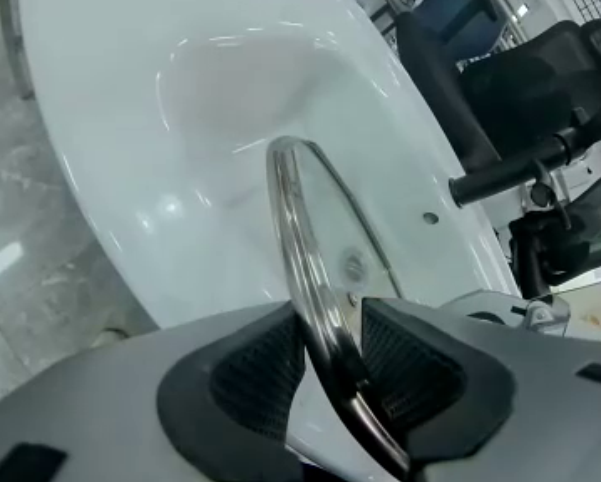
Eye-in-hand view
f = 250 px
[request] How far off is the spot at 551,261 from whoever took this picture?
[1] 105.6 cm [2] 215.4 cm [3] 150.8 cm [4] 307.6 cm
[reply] 1
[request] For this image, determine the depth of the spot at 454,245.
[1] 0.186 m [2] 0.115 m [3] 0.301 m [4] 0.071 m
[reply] 3
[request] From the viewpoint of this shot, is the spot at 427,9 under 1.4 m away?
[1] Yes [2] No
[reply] 1
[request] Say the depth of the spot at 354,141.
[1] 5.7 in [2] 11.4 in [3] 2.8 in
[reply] 2
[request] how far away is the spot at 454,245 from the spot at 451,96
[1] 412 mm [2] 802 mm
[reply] 1
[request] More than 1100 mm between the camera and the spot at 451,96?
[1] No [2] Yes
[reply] 1
